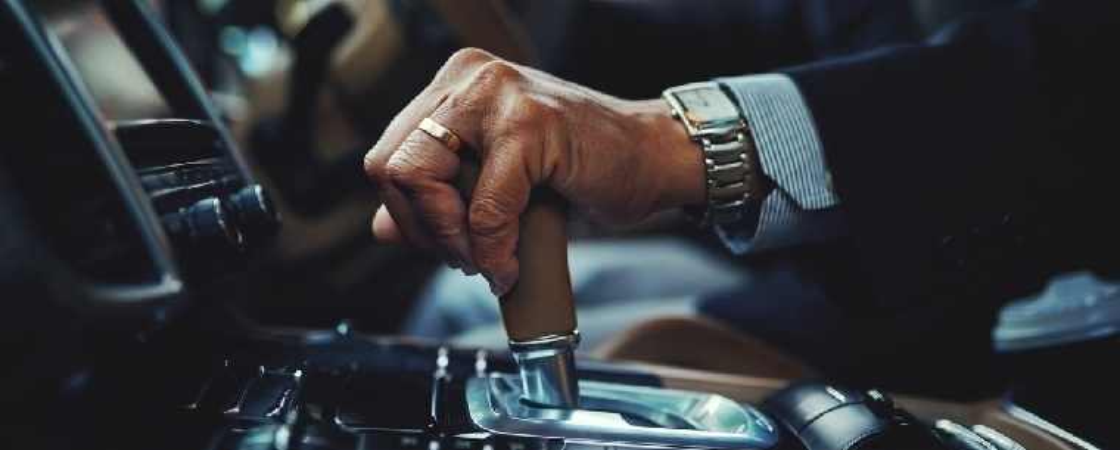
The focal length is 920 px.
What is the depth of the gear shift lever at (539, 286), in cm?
50.5
